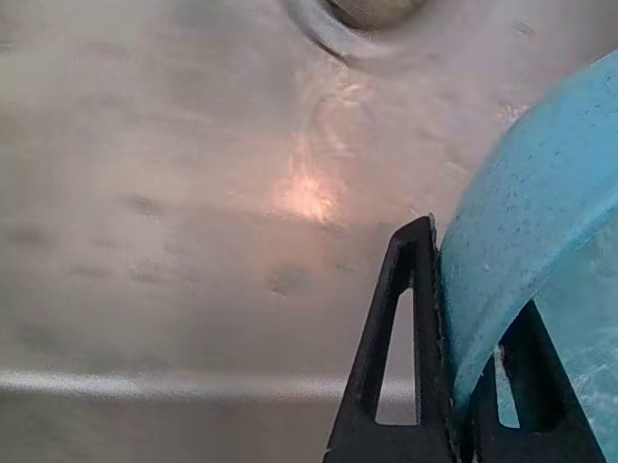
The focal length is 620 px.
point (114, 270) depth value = 36.7 centimeters
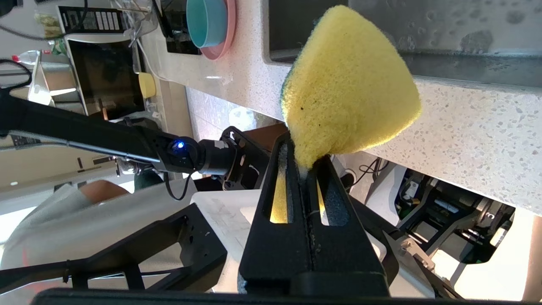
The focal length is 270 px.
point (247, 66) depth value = 56.0 centimeters
